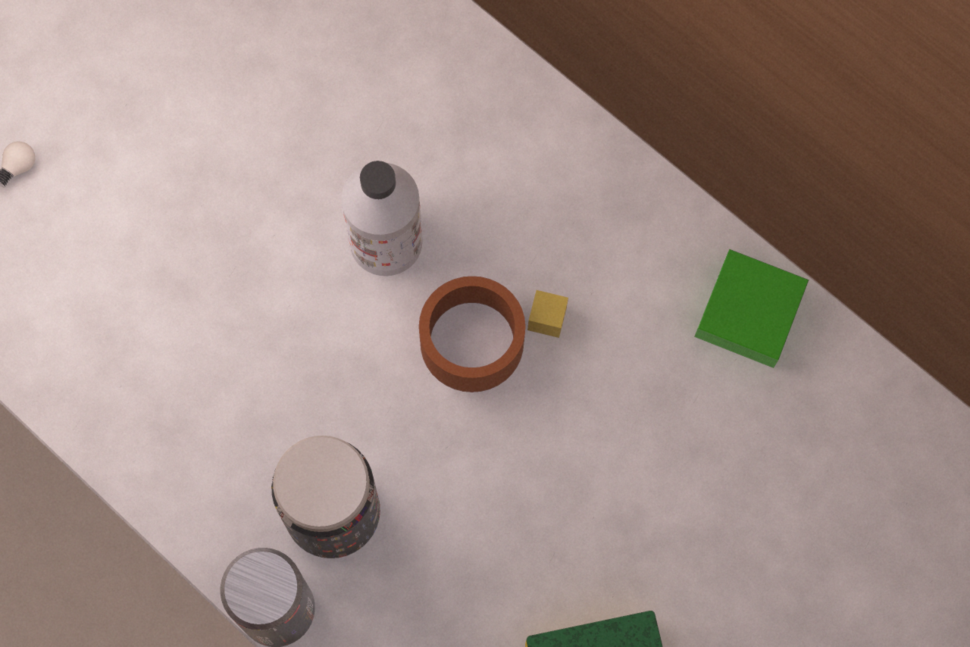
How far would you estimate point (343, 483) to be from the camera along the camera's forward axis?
135.9 cm

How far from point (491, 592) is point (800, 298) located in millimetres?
385

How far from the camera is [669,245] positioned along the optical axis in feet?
5.116

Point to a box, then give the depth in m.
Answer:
(752,308), 1.513 m

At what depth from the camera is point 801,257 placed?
196.7 centimetres

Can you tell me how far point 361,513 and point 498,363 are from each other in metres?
0.194

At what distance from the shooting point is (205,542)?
1471mm

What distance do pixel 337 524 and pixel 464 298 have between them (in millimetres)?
274

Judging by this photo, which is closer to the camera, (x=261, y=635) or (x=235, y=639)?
(x=261, y=635)

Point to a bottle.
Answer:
(383, 218)

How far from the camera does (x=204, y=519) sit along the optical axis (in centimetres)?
147.7

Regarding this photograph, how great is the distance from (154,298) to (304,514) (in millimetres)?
302

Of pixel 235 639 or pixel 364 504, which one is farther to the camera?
pixel 235 639

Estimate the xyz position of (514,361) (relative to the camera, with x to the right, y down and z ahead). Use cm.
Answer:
(2.7, 3.3, 148.8)

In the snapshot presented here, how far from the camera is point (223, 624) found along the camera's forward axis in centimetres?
232.8

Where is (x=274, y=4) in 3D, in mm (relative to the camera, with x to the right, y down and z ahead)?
(-205, -311, 1632)

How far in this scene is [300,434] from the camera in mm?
1501

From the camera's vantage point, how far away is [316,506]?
4.441 feet

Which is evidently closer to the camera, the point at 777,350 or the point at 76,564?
the point at 777,350
